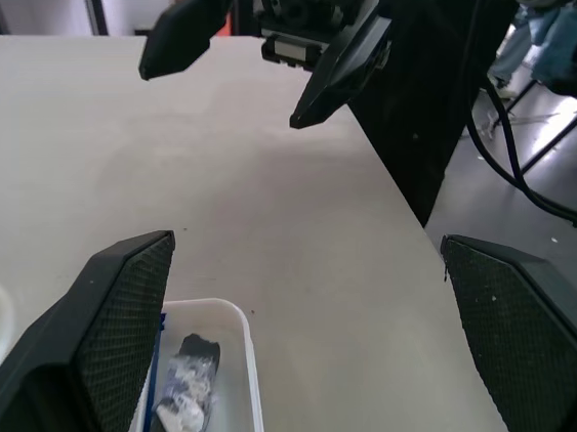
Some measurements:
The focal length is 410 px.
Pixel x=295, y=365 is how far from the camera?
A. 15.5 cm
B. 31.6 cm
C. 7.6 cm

A

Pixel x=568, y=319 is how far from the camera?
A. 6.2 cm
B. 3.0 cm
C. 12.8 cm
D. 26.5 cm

A

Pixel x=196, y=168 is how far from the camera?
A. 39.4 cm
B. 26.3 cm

B

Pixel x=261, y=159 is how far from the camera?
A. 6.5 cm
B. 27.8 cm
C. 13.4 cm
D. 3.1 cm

B

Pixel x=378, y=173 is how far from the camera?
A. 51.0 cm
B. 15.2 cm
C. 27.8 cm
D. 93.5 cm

C

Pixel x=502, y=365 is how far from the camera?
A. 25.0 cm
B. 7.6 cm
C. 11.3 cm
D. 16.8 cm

B

